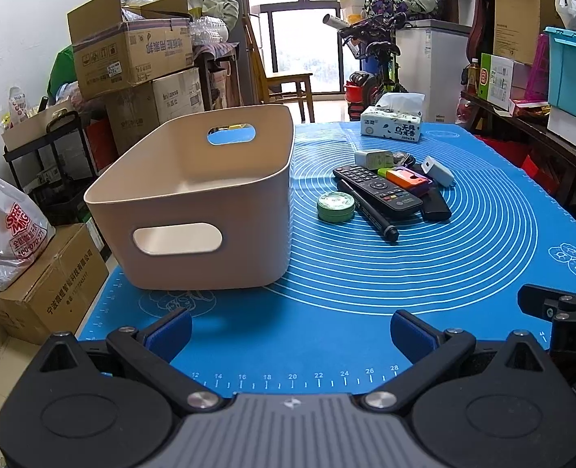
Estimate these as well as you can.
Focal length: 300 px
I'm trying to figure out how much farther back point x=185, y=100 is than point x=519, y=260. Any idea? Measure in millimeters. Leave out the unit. 831
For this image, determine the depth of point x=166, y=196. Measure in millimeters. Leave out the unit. 213
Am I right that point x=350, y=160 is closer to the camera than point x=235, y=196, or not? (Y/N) N
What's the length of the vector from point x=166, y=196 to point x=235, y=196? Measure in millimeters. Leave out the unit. 53
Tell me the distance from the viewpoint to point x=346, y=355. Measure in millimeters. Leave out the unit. 222
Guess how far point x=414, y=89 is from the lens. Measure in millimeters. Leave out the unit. 1568
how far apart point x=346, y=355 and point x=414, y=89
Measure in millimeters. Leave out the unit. 1804
